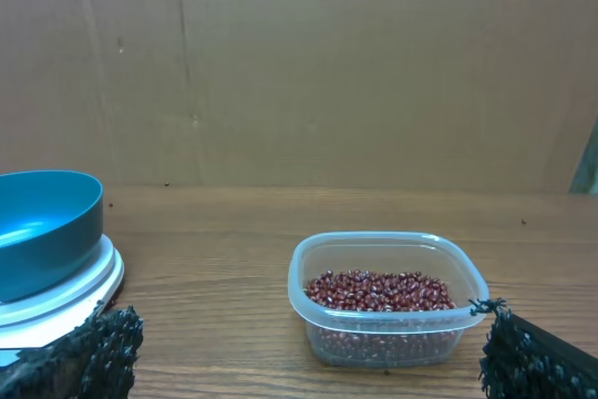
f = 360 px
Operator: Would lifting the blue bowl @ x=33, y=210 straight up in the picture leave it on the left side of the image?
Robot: Yes.
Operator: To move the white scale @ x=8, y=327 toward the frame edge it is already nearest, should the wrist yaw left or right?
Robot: Right.
